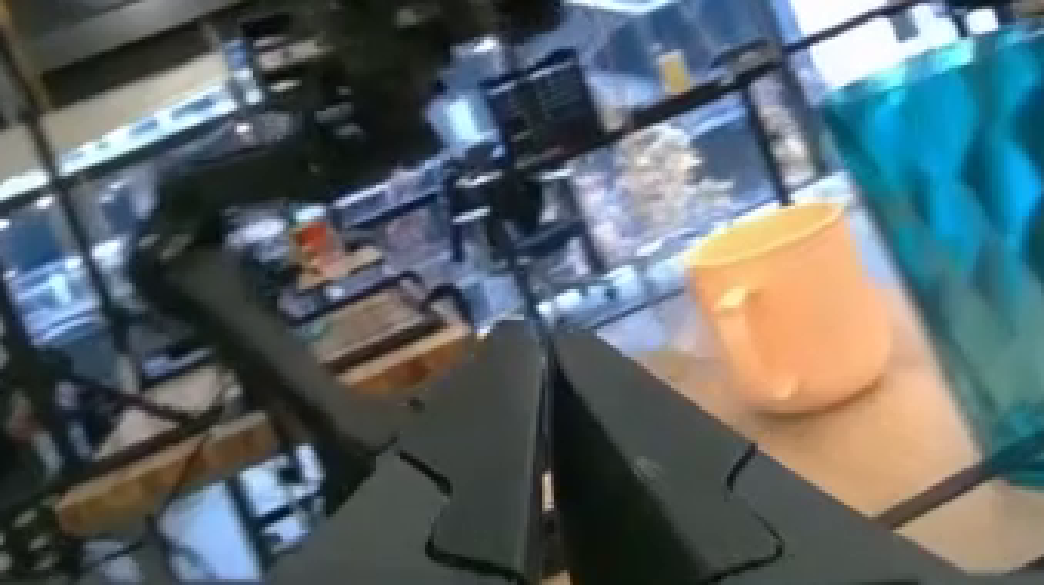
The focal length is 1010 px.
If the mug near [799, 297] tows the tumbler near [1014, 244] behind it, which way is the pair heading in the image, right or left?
left
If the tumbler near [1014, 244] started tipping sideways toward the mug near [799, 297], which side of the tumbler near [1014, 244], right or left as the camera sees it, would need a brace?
left
